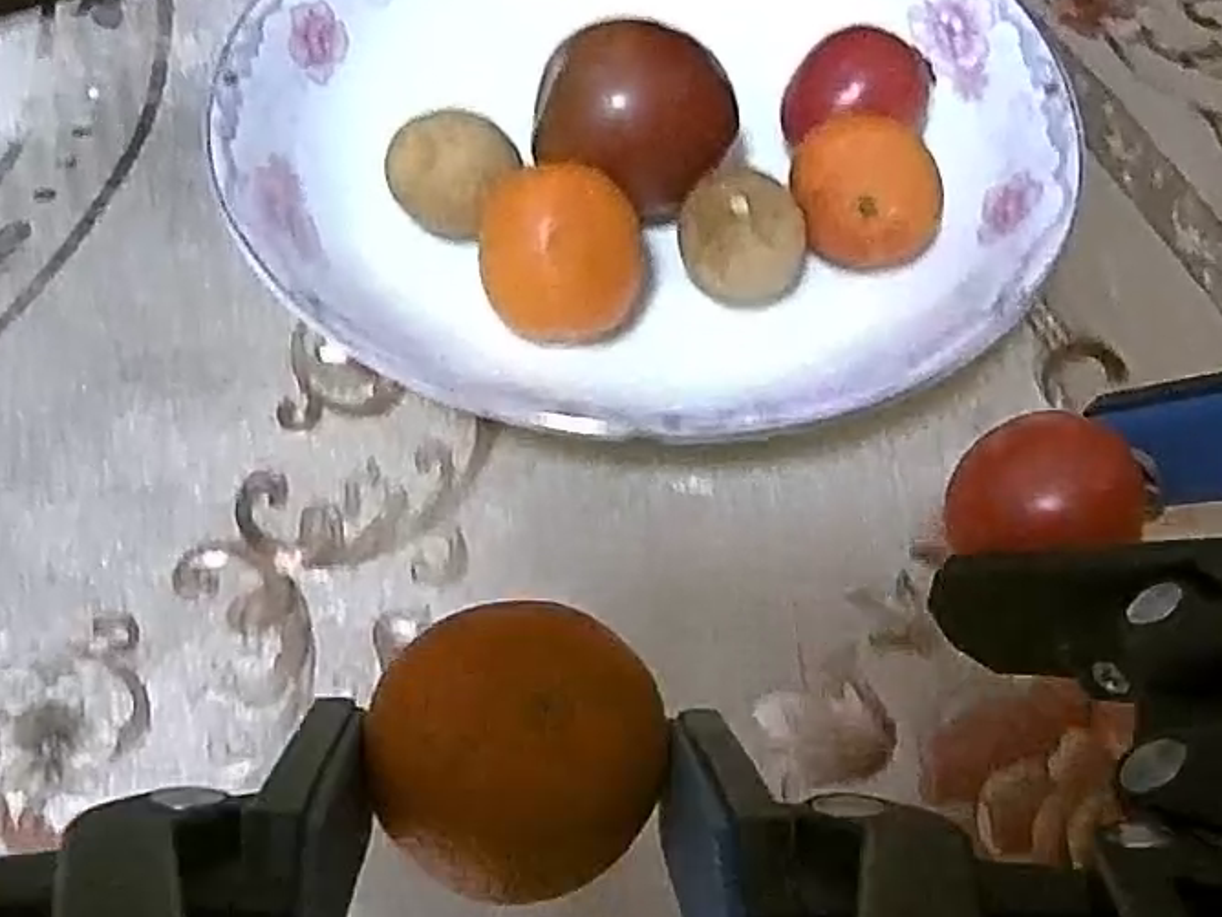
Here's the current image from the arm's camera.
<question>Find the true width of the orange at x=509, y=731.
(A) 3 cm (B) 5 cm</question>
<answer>A</answer>
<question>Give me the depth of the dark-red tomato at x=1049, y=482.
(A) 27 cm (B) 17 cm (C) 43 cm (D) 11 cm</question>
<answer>B</answer>
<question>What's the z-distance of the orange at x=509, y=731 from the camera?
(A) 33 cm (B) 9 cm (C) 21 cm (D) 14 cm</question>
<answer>D</answer>
